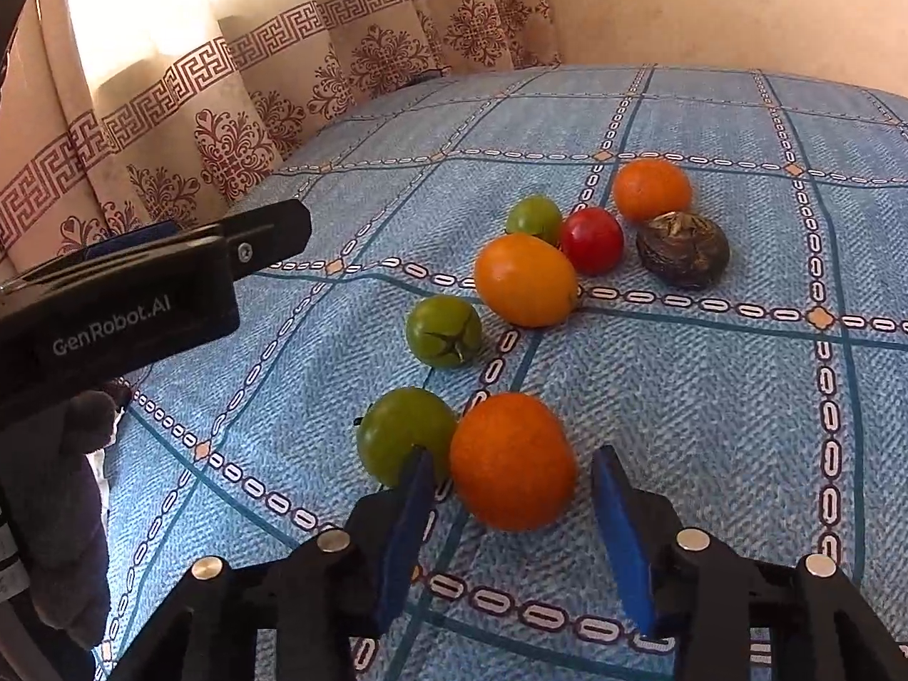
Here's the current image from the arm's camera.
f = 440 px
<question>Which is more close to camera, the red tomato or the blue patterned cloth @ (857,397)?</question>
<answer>blue patterned cloth</answer>
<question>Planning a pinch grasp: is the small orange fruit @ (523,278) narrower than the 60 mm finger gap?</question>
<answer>yes</answer>
